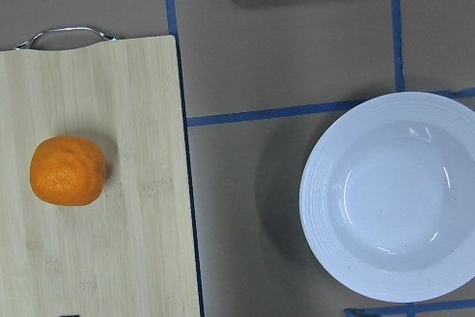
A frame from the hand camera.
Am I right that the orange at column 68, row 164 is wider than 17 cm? No.
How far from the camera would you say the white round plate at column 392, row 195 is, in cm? 49.4 cm, roughly.
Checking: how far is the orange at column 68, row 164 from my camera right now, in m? The orange at column 68, row 164 sits about 0.434 m away.
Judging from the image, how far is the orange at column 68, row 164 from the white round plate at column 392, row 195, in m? I get 0.351 m.
